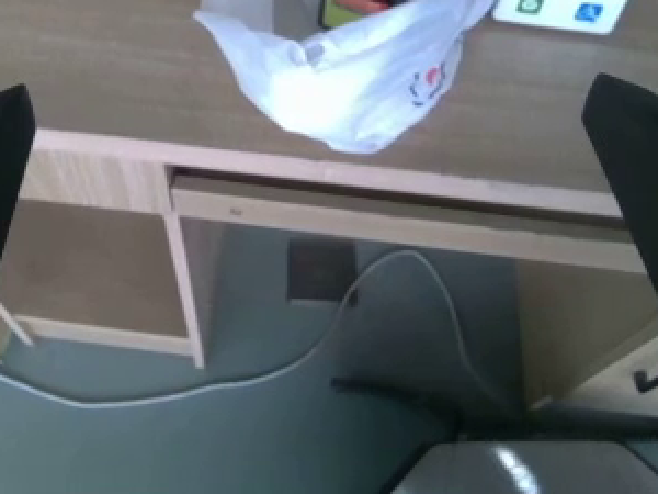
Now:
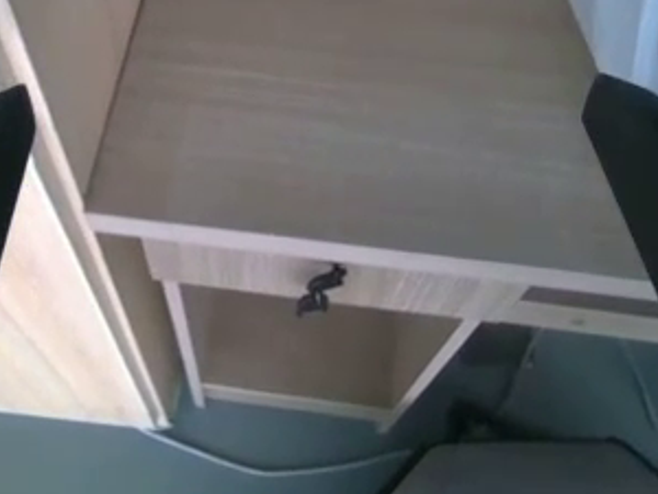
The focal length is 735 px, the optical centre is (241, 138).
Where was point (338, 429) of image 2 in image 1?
[161, 363]
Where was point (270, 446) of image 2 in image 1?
[94, 379]
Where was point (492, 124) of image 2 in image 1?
[130, 20]
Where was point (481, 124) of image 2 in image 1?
[120, 20]
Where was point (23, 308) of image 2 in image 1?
out of view
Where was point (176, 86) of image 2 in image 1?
out of view
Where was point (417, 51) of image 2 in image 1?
out of view
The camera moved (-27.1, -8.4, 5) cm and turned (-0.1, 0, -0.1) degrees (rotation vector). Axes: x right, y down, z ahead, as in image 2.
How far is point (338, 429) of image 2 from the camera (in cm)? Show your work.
Same point in image 1: (161, 363)
Lens distortion: small
Corrected for the turn = (161, 363) rotated by (0.1, 0, 0.1) degrees = (161, 361)
Disparity in x = 161 − 338 = -177 px
Pixels from centre = 161 − 241 = -80 px
Depth = (focal length × move right − pixels from centre × move ahead) ÷ disparity = (735 × (-27.1) − (-80) × 5) ÷ (-177) = (-19918.5 − (-400)) ÷ (-177) = -19518.5 ÷ (-177) = 110.3 cm
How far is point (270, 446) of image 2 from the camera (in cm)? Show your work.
Same point in image 1: (94, 379)
Lens distortion: small
Corrected for the turn = (94, 379) rotated by (0.1, 0, 0.1) degrees = (94, 377)
Disparity in x = 94 − 270 = -176 px
Pixels from centre = 94 − 241 = -147 px
Depth = (focal length × move right − pixels from centre × move ahead) ÷ disparity = (735 × (-27.1) − (-147) × 5) ÷ (-176) = (-19918.5 − (-735)) ÷ (-176) = -19183.5 ÷ (-176) = 109.0 cm
